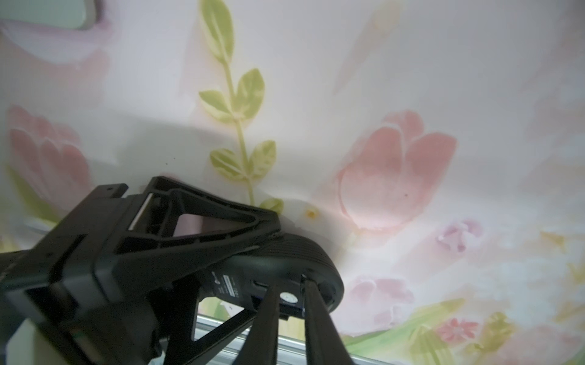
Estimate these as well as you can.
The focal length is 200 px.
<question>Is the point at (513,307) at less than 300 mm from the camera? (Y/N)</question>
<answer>Y.</answer>
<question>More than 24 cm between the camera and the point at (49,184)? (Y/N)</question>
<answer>N.</answer>
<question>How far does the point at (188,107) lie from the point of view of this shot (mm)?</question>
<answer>That's 113 mm.</answer>
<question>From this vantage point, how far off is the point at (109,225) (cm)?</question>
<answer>9.2 cm or so.</answer>
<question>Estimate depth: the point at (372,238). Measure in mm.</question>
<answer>Looks like 135 mm.</answer>
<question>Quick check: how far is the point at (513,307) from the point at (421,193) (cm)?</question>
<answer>The distance is about 12.0 cm.</answer>
